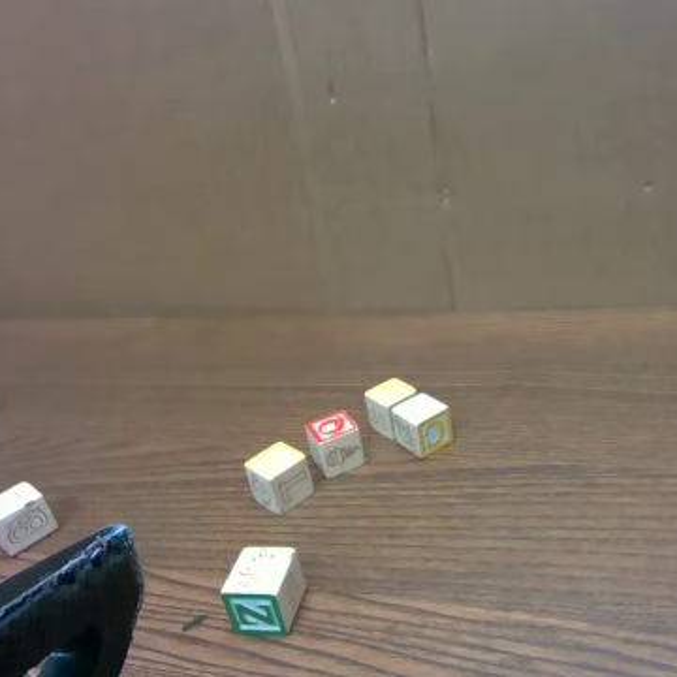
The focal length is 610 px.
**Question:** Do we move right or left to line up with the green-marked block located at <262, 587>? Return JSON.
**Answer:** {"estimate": "left"}

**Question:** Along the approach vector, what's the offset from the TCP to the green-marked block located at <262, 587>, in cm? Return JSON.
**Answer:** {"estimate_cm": 14.9}

